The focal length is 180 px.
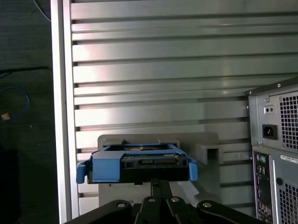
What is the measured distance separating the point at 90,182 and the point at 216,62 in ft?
0.979

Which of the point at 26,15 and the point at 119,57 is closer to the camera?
the point at 119,57

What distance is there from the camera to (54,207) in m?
1.117

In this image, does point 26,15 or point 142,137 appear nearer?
point 142,137

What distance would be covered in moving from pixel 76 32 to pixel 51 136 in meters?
0.972

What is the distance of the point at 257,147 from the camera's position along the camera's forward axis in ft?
1.054

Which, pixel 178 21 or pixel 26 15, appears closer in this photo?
pixel 178 21

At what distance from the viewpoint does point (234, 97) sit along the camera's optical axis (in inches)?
13.62

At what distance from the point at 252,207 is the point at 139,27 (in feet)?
1.292

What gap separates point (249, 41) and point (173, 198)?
1.153 feet

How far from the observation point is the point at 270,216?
0.954 feet

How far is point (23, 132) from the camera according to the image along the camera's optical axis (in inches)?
44.74

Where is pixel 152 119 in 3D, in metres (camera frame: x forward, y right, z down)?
(0.339, 0.005, 0.009)

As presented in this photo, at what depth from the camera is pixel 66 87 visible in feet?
1.104

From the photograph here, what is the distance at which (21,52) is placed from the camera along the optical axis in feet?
3.809

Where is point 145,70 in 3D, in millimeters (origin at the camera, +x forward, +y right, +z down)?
(342, -7, -81)

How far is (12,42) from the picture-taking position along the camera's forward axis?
1163mm

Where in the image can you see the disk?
(140, 163)
